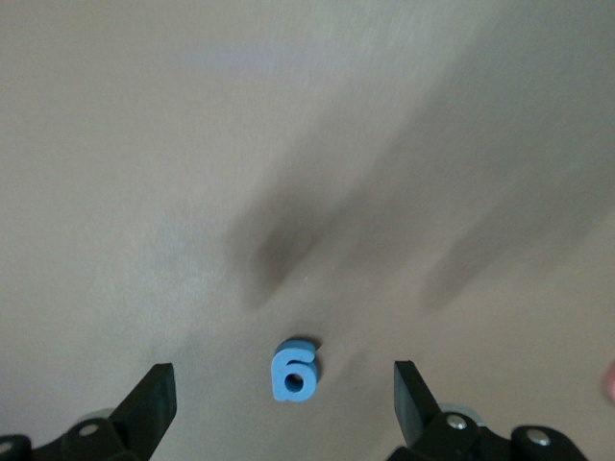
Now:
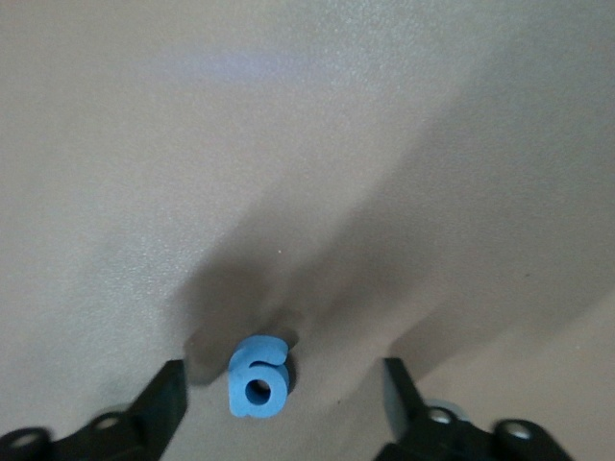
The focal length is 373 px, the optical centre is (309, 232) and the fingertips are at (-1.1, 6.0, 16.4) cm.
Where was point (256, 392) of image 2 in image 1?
[292, 382]
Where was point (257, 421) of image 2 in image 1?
[293, 404]
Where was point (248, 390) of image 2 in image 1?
[286, 381]
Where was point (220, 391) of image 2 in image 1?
[265, 382]
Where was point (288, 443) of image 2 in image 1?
[318, 418]
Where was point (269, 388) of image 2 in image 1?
[302, 379]
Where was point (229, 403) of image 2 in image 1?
[272, 391]
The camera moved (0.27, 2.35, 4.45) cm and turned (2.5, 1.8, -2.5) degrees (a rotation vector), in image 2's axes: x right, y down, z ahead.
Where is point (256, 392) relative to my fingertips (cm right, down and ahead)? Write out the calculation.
In image 1: (292, 382)
Lens distortion: small
With the camera's turn undone = (292, 382) rotated by (-2.5, -1.8, 2.5) degrees = (273, 400)
Disparity in x = 273 - 256 = 17 px
Pixels from centre = 273 - 309 = -36 px
Depth = (focal length * move right - pixels from centre * move ahead) / disparity = (373 * 0.27 - (-36) * 4.45) / 17 = (100.71 - (-160.2)) / 17 = 260.91 / 17 = 15.3 cm
Right of the camera = (x - centre x) * depth / focal length = (256 - 309) * 15.3 / 373 = -2.2 cm
Down from the camera = (y - centre y) * depth / focal length = (392 - 232) * 15.3 / 373 = 6.6 cm
Offset = (right, down, depth) - fingertips = (-2.2, 6.6, 15.3) - (-1.1, 6.0, 16.4) = (-1.1, 0.6, -1.1) cm
Between the fingers? yes
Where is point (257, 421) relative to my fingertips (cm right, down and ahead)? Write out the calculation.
In image 1: (293, 404)
Lens distortion: small
With the camera's turn undone = (293, 404) rotated by (-2.5, -1.8, 2.5) degrees = (273, 423)
Disparity in x = 273 - 257 = 16 px
Pixels from centre = 273 - 309 = -36 px
Depth = (focal length * move right - pixels from centre * move ahead) / disparity = (373 * 0.27 - (-36) * 4.45) / 16 = (100.71 - (-160.2)) / 16 = 260.91 / 16 = 16.3 cm
Right of the camera = (x - centre x) * depth / focal length = (257 - 309) * 16.3 / 373 = -2.3 cm
Down from the camera = (y - centre y) * depth / focal length = (421 - 232) * 16.3 / 373 = 8.3 cm
Offset = (right, down, depth) - fingertips = (-2.3, 8.3, 16.3) - (-1.1, 6.0, 16.4) = (-1.2, 2.3, -0.1) cm
Between the fingers? no
